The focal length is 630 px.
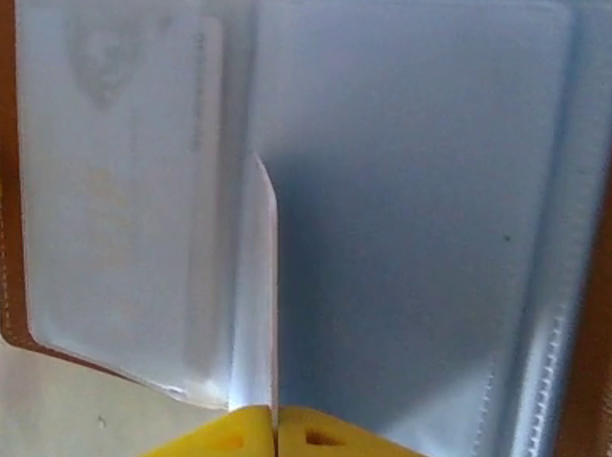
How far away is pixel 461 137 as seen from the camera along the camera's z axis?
101mm

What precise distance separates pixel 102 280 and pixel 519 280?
101mm

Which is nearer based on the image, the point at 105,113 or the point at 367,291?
the point at 367,291

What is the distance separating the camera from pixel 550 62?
0.091m

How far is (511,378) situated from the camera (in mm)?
104

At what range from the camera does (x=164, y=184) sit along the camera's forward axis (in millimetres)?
141

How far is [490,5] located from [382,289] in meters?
0.051

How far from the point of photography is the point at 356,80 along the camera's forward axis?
0.360 feet

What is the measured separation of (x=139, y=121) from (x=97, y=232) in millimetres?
32

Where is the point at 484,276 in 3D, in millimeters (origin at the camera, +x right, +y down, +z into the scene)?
(29, 8, 103)

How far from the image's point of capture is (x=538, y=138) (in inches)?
3.71

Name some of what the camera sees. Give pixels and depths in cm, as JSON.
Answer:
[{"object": "thin pale credit card", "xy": [271, 286], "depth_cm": 12.3}]

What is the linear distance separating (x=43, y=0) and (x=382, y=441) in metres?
0.124

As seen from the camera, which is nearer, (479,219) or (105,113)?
(479,219)

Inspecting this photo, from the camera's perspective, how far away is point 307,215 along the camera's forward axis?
120 mm

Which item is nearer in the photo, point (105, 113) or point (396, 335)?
point (396, 335)

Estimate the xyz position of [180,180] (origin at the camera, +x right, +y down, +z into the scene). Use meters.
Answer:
(-0.028, -0.011, 0.139)

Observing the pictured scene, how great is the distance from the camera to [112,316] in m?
0.156
